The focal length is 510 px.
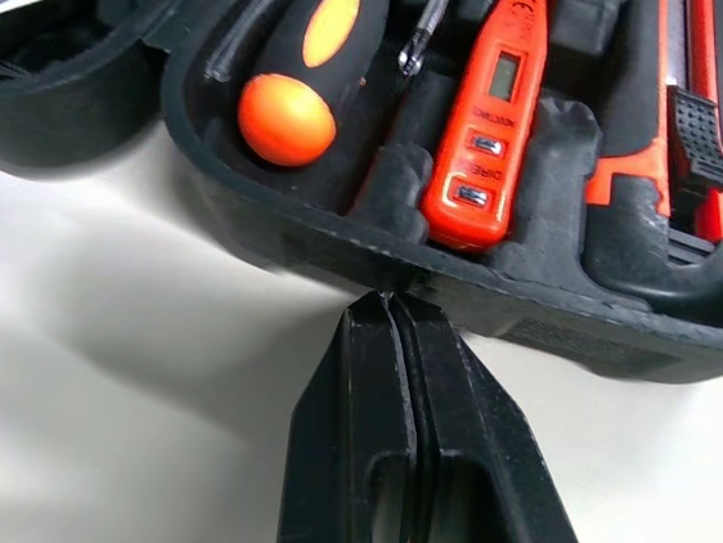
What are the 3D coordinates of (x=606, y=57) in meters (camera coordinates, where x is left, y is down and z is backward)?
(-0.062, -0.054, -0.129)

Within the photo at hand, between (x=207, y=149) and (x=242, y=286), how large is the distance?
1.21 inches

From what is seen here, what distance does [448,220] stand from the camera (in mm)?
101

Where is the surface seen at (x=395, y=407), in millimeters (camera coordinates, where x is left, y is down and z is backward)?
(-4, 17, -61)

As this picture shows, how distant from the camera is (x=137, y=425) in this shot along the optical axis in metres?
0.094

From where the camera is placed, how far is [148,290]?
4.12 inches

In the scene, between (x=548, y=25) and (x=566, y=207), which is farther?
(x=548, y=25)

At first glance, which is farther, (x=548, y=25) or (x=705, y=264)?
(x=548, y=25)

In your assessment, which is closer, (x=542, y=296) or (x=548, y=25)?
(x=542, y=296)

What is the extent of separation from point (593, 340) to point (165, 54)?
10.8cm

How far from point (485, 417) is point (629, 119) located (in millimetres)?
91

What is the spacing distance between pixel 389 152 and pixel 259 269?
3.8 centimetres

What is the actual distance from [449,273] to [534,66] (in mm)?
65

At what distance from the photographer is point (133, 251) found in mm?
107

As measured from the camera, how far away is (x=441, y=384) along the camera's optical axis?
6.5 cm

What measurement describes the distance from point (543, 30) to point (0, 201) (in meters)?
0.134

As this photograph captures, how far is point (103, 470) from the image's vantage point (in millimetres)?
90

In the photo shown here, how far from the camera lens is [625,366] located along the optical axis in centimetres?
11.1

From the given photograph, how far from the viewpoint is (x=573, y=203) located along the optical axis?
10.7cm

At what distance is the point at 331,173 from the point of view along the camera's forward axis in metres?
0.114

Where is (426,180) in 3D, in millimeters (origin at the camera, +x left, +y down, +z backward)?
(-13, -19, -106)
